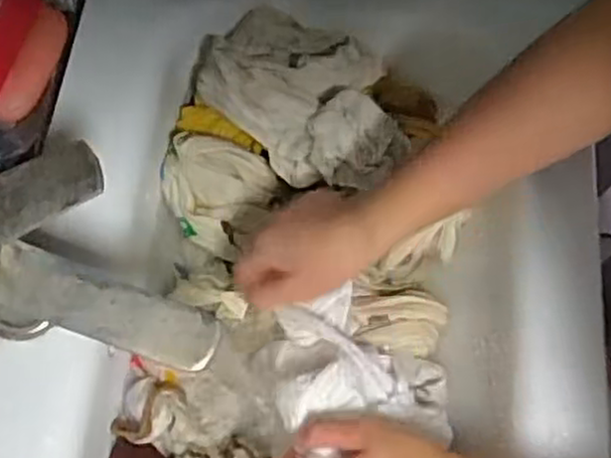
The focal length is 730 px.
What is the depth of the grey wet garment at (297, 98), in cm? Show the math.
Endpoints: (227, 30), (386, 171)
Actual size ≈ 18.7 cm
Size in pixels = √((386 − 227)² + (171 − 30)²) = 213 px
Depth = focal length × actual size / size in pixels = 730 × 18.7 / 213 = 64.1 cm
